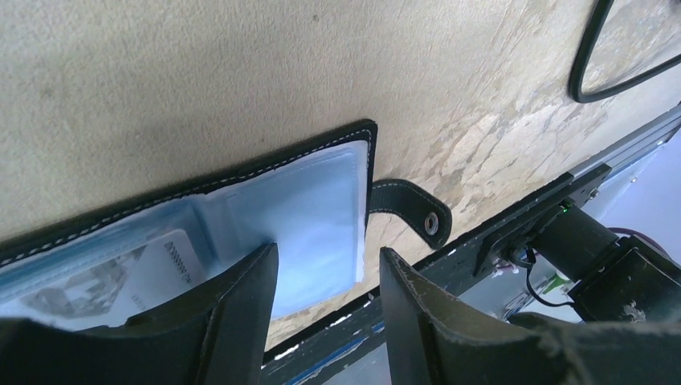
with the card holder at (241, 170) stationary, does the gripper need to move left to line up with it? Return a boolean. True
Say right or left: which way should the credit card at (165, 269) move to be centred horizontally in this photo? Right.
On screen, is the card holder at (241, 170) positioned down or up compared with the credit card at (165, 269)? Up.
